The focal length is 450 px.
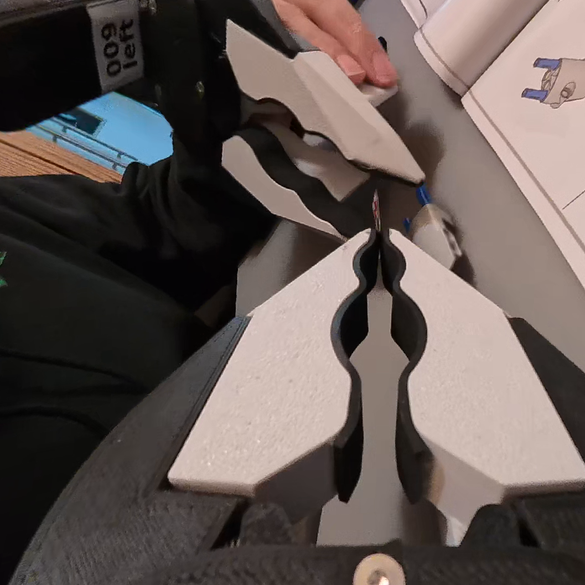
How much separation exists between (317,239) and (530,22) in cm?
17.0

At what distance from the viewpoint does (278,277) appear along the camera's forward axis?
1.088ft

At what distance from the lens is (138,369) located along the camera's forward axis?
32.7 cm

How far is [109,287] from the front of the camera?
14.69 inches

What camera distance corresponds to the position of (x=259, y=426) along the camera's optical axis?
75mm

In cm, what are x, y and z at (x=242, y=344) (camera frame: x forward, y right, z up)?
(9.2, -0.9, -1.0)

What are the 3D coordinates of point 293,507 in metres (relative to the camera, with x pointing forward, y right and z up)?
(0.072, 0.001, -0.033)

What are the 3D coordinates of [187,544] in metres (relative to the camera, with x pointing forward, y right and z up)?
(0.062, -0.012, -0.032)

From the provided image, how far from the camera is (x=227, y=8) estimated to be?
18.2cm

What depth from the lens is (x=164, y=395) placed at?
84 mm

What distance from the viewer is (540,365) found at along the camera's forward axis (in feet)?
0.251

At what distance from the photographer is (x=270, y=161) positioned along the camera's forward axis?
0.214m

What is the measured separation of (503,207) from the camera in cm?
15.4

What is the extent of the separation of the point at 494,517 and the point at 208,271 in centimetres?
42.1
